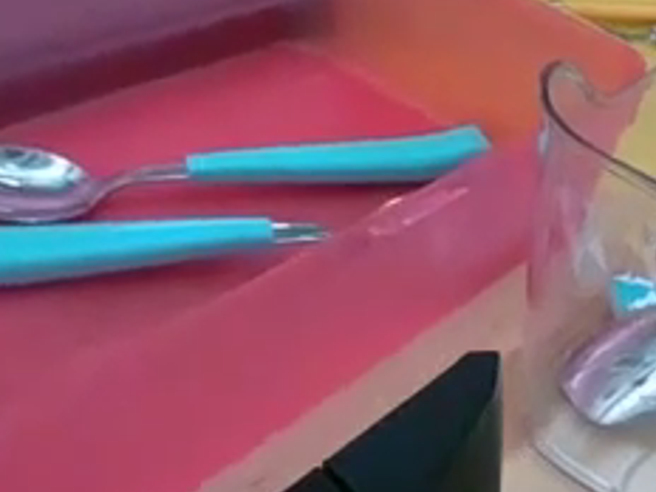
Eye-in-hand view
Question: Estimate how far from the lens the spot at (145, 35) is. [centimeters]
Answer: 38.3

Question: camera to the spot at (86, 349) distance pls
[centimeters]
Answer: 27.7

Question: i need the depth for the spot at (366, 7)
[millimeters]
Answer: 393

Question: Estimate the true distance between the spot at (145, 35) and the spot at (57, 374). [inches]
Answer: 6.4

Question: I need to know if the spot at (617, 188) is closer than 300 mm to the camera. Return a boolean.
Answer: True

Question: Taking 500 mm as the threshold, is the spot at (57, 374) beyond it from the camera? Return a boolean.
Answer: False

